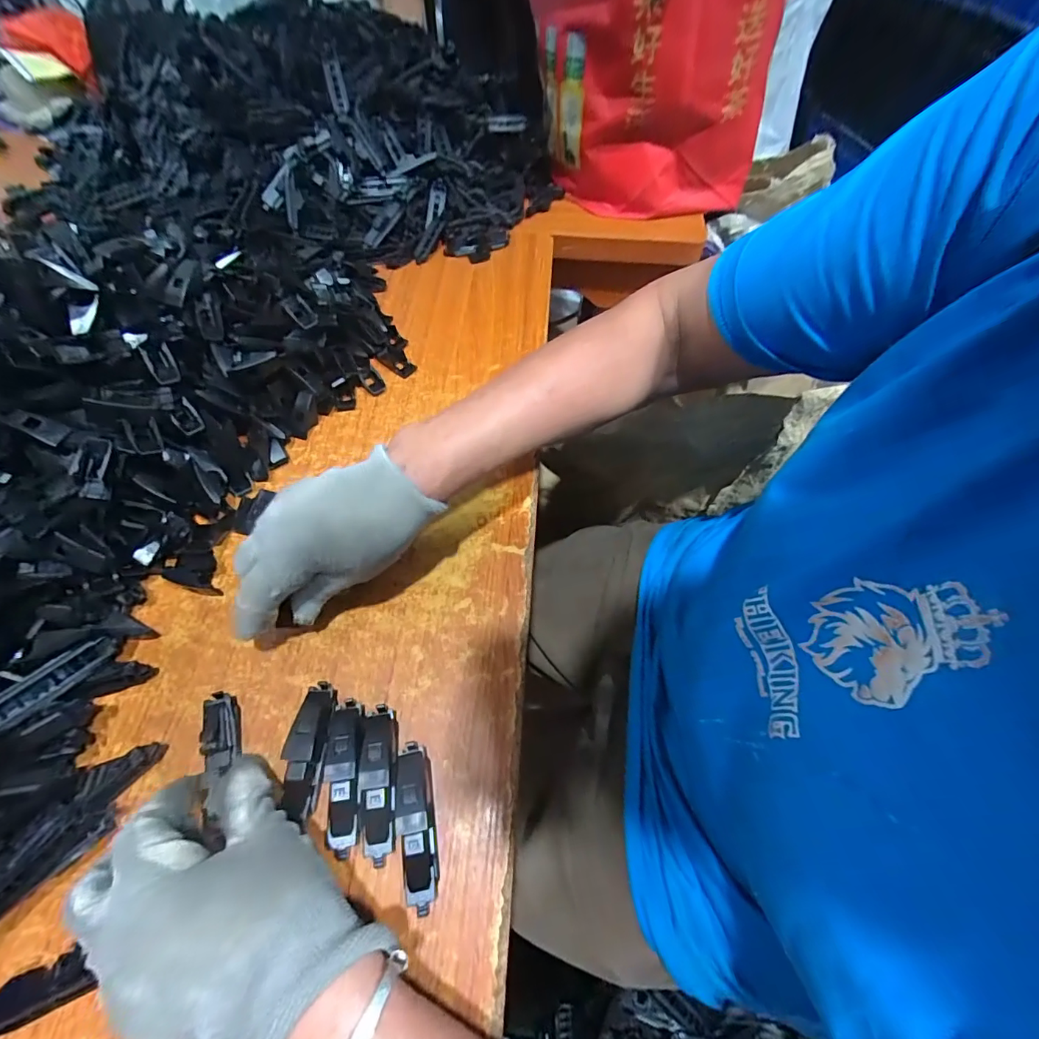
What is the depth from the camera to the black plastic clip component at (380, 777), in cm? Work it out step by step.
Edge pixels: (380, 705), (374, 865)
Actual size across the view ≈ 9.5 cm
Apparent size = √((380 - 374)² + (865 - 705)²) = 160 px
Focal length ≈ 460 px
Depth = focal length × actual size / apparent size = 460 × 9.5 / 160 = 27.3 cm
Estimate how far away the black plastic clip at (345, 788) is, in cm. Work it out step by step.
Edge pixels: (346, 701), (338, 859)
Actual size across the view ≈ 9.4 cm
Apparent size = √((346 - 338)² + (859 - 701)²) = 158 px
Depth = focal length × actual size / apparent size = 460 × 9.4 / 158 = 27.4 cm
